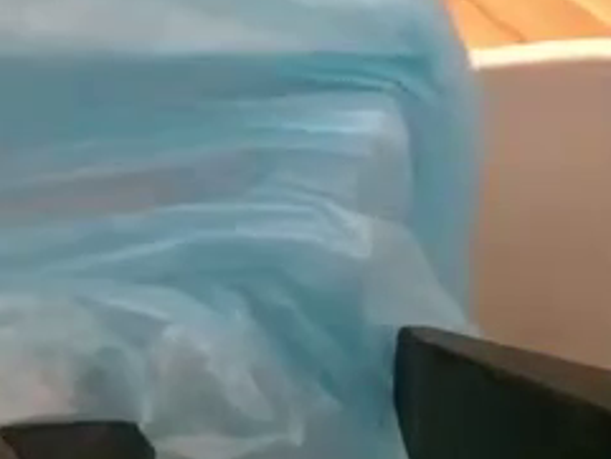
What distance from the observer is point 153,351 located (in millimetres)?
100

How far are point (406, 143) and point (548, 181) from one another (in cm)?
8.5

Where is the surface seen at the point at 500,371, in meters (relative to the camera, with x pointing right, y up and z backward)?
(0.019, -0.014, -0.083)

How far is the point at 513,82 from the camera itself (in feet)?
0.58

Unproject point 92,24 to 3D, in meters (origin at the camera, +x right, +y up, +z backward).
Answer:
(-0.030, 0.029, -0.113)

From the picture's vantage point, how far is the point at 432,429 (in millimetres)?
94

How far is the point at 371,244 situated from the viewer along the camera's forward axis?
4.38 inches

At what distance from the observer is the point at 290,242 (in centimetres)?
10.8

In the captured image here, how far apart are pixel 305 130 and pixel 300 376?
0.03 meters

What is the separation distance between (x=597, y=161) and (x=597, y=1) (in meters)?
0.43

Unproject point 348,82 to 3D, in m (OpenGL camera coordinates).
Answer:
(0.006, 0.021, -0.119)

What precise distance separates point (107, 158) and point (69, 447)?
0.06 metres

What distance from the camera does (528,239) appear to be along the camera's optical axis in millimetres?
205

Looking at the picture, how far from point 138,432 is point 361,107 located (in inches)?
2.20

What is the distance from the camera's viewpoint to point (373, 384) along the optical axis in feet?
0.38

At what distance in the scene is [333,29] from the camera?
116 millimetres

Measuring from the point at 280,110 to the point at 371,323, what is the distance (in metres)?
0.03

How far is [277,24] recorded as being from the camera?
116mm
